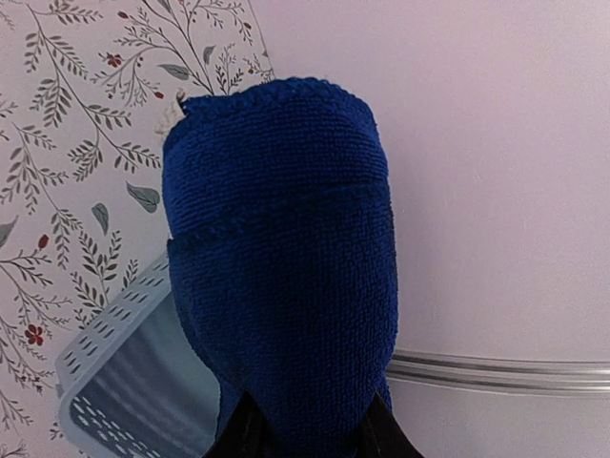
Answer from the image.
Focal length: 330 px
Taking 12 cm as the threshold, is the spot at pixel (540, 434) beyond it from the camera? (yes/no) Answer: Yes.
From the camera's point of view, is the spot at pixel (83, 347) or the spot at pixel (389, 37) farther away? Answer: The spot at pixel (389, 37).
Checking: how far is the spot at pixel (337, 433) from my camera right now? In cm, please. Answer: About 6.1 cm.
How far from the camera would you say the spot at pixel (491, 313) is? In cm, please. Answer: About 31.8 cm.
